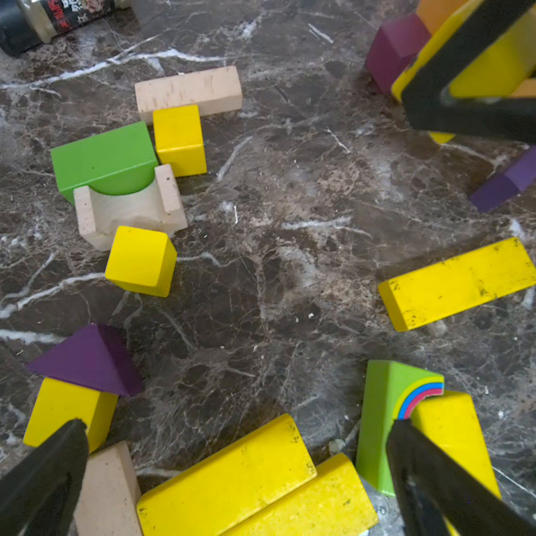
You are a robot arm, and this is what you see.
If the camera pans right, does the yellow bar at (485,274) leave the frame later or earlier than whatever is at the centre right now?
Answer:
later
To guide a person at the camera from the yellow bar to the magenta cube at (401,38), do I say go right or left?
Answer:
left
